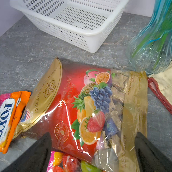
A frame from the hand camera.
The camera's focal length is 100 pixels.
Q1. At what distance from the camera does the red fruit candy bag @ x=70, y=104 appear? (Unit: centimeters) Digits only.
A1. 19.4

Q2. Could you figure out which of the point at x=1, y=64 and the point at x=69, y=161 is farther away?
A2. point at x=1, y=64

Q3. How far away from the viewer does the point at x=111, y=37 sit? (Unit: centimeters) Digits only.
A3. 33.2

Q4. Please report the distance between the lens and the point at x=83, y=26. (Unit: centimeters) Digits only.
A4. 37.6

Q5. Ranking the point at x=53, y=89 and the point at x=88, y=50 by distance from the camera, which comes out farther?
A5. point at x=88, y=50

